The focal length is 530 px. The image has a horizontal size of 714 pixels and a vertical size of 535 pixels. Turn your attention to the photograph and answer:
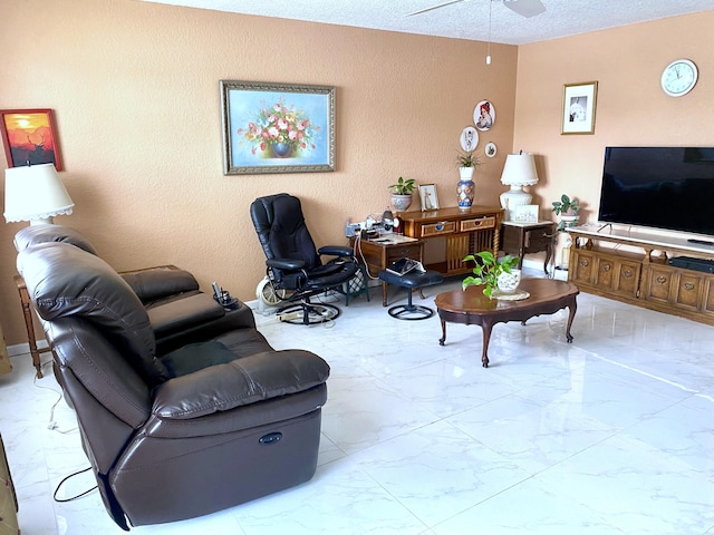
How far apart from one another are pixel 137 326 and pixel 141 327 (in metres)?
0.02

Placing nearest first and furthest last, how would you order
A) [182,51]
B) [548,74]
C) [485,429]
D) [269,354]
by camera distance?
[269,354] < [485,429] < [182,51] < [548,74]

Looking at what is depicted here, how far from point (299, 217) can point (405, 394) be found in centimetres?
203

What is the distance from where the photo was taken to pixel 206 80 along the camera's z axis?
162 inches

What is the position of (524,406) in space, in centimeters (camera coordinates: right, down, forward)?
(93, 77, 295)

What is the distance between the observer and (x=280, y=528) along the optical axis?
2.03 metres

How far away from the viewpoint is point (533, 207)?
5.53m

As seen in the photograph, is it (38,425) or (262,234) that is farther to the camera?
(262,234)

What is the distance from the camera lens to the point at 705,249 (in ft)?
13.7

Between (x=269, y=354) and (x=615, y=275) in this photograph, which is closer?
(x=269, y=354)

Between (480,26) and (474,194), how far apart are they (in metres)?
1.72

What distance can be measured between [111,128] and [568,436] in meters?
3.58

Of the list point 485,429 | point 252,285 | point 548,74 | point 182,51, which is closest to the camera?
point 485,429

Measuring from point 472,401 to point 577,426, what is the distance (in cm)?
56

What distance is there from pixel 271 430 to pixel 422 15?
143 inches

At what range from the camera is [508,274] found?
3.55m

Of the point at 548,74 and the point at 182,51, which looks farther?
the point at 548,74

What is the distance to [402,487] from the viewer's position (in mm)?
2268

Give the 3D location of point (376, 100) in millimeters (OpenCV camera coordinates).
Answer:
(182, -1558, 4953)

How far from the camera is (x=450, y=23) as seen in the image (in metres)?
4.66

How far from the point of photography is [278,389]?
6.51ft

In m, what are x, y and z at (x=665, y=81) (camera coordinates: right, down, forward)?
(2.65, -1.59, 4.55)

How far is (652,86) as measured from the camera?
4652mm
